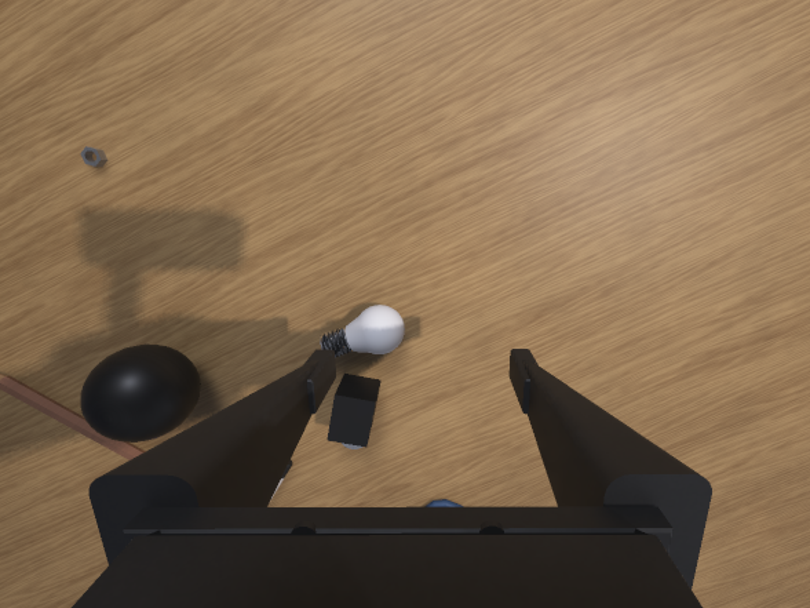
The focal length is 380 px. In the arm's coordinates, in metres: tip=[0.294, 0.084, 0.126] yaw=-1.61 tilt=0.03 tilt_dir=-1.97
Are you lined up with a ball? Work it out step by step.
Ball: pixel (139, 393)
Spot straight below the gripper: (424, 304)
Gap right in the picture ≈ -0.154 m
Gap up in the picture ≈ -0.033 m
Picture right, in the arm's axes = (cos(yaw), sin(yaw)) = (cos(-1.61), sin(-1.61)) = (-0.039, -0.999)
Picture up, in the arm's axes = (-sin(yaw), cos(yaw)) = (0.999, -0.039)
Move = gap right × picture right + gap up × picture up = -0.154 × (-0.039, -0.999) + (-0.033) × (0.999, -0.039) = (-0.027, 0.155) m
Goal = tip + move = (0.294, 0.084) + (-0.027, 0.155) = (0.267, 0.239) m
Distance to move = √((-0.027)² + 0.155²) = 0.157 m
Lined up (within 0.02 m)? 0.157 ≥ 0.02, so no
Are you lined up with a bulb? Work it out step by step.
Bulb: pixel (367, 332)
Spot straight below the gripper: (424, 304)
Gap right in the picture ≈ -0.033 m
Gap up in the picture ≈ -0.007 m
Picture right, in the arm's axes = (cos(yaw), sin(yaw)) = (cos(-1.61), sin(-1.61)) = (-0.039, -0.999)
Picture up, in the arm's axes = (-sin(yaw), cos(yaw)) = (0.999, -0.039)
Move = gap right × picture right + gap up × picture up = -0.033 × (-0.039, -0.999) + (-0.007) × (0.999, -0.039) = (-0.006, 0.033) m
Goal = tip + move = (0.294, 0.084) + (-0.006, 0.033) = (0.288, 0.117) m
Distance to move = √((-0.006)² + 0.033²) = 0.034 m
Lined up (within 0.02 m)? 0.034 ≥ 0.02, so no
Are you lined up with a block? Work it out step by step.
Block: pixel (353, 410)
Spot straight below the gripper: (424, 304)
Gap right in the picture ≈ -0.045 m
Gap up in the picture ≈ -0.059 m
Picture right, in the arm's axes = (cos(yaw), sin(yaw)) = (cos(-1.61), sin(-1.61)) = (-0.039, -0.999)
Picture up, in the arm's axes = (-sin(yaw), cos(yaw)) = (0.999, -0.039)
Move = gap right × picture right + gap up × picture up = -0.045 × (-0.039, -0.999) + (-0.059) × (0.999, -0.039) = (-0.057, 0.047) m
Goal = tip + move = (0.294, 0.084) + (-0.057, 0.047) = (0.237, 0.131) m
Distance to move = √((-0.057)² + 0.047²) = 0.074 m
Lined up (within 0.02 m)? 0.074 ≥ 0.02, so no
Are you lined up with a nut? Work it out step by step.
Nut: pixel (88, 156)
Spot straight below the gripper: (424, 304)
Gap right in the picture ≈ -0.190 m
Gap up in the picture ≈ 0.092 m
Picture right, in the arm's axes = (cos(yaw), sin(yaw)) = (cos(-1.61), sin(-1.61)) = (-0.039, -0.999)
Picture up, in the arm's axes = (-sin(yaw), cos(yaw)) = (0.999, -0.039)
Move = gap right × picture right + gap up × picture up = -0.190 × (-0.039, -0.999) + 0.092 × (0.999, -0.039) = (0.099, 0.186) m
Goal = tip + move = (0.294, 0.084) + (0.099, 0.186) = (0.393, 0.270) m
Distance to move = √(0.099² + 0.186²) = 0.211 m
Lined up (within 0.02 m)? 0.211 ≥ 0.02, so no
